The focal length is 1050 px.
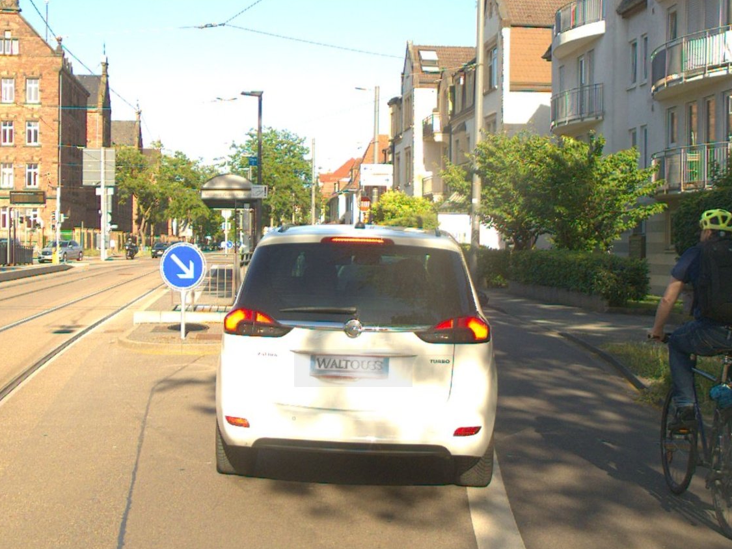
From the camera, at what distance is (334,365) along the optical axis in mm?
6290

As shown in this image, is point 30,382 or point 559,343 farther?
point 559,343

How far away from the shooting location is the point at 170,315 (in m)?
17.6

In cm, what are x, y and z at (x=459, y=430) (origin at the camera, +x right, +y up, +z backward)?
(54, -86, -618)

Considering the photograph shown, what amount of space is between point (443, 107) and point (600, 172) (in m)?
38.2

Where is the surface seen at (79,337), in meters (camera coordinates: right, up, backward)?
(-4.56, -0.96, -16.49)

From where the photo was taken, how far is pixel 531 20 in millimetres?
50261

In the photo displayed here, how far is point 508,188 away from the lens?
34.1 m

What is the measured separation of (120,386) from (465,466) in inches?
210

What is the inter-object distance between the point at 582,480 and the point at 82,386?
592cm

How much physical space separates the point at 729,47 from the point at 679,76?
3167 mm

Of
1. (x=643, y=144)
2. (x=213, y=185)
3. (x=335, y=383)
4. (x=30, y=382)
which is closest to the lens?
(x=335, y=383)

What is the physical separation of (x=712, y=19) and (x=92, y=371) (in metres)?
21.3

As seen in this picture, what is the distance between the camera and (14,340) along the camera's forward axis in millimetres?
15830

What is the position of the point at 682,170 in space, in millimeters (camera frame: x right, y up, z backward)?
(8238, 2586, -27852)

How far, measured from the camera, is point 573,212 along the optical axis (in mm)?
28802

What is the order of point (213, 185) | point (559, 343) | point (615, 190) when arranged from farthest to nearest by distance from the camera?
point (213, 185) > point (615, 190) > point (559, 343)

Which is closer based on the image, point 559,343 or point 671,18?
point 559,343

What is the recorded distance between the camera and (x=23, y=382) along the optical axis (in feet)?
36.7

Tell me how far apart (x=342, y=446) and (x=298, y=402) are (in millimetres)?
364

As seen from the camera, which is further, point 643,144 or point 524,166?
point 643,144

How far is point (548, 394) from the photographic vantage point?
11.5 m

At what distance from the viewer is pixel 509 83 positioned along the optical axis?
50097mm
